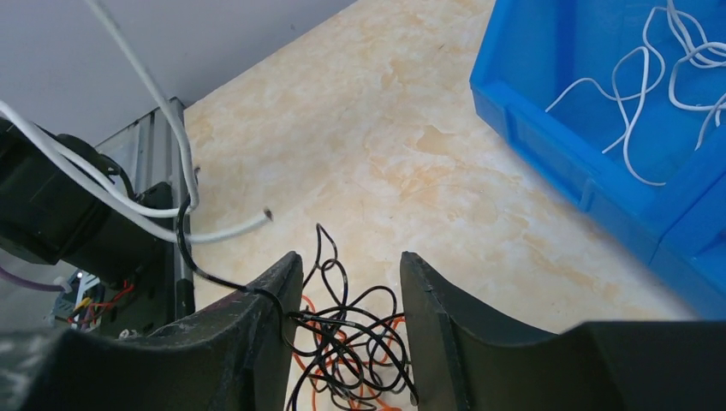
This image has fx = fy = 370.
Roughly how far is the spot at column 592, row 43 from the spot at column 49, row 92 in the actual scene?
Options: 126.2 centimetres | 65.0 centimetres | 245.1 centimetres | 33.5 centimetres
65.0 centimetres
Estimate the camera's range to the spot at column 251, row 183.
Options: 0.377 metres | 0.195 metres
0.377 metres
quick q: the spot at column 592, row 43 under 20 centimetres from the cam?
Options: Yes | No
No
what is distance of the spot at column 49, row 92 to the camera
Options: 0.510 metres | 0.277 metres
0.510 metres
